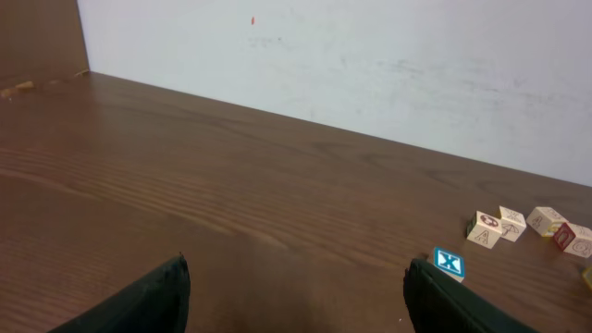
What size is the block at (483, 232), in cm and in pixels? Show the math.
Real size ≈ 3.9 cm
Endpoints: (478, 244), (490, 216)
Size in the image = √((490 - 478)² + (244 - 216)²) = 30 px
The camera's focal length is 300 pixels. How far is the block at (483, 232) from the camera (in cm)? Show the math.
Distance = focal length · real size / size in the image = 300 · 3.9 / 30 = 39.0 cm
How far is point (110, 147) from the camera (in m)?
0.43
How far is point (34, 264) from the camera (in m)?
0.26
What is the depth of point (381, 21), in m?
0.51
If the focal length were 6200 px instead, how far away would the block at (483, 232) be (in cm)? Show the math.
Distance = focal length · real size / size in the image = 6200 · 3.9 / 30 = 806.0 cm
